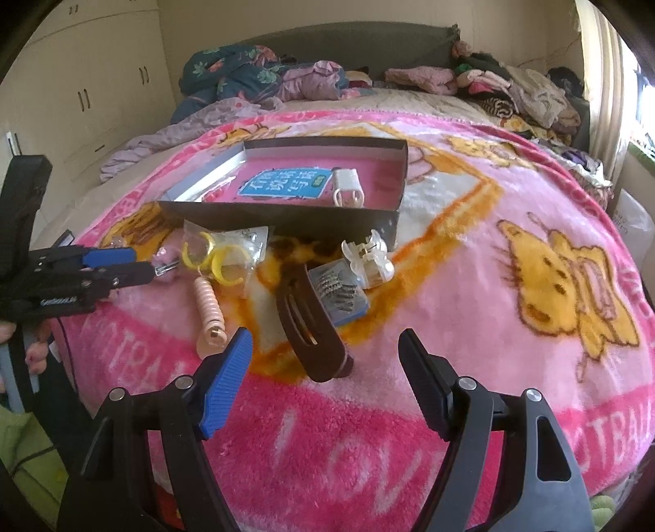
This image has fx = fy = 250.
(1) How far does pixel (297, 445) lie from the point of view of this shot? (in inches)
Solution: 4.8 in
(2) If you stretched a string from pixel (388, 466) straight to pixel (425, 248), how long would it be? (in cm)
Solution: 18.0 cm
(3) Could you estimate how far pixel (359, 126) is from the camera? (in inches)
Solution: 21.5 in
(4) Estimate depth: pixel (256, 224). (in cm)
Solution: 24.5 cm
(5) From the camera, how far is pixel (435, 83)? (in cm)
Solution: 113.8 cm
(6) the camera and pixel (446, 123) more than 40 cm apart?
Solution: yes
